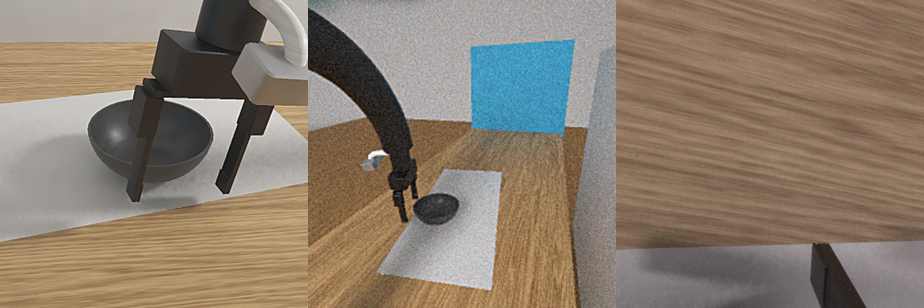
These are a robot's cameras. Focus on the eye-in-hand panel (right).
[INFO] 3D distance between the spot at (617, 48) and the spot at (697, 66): 0.03 m
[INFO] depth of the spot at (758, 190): 0.18 m
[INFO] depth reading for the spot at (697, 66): 0.16 m
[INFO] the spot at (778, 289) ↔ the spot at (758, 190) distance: 0.06 m
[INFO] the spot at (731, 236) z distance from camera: 0.19 m
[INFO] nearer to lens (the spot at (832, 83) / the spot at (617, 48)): The spot at (617, 48)
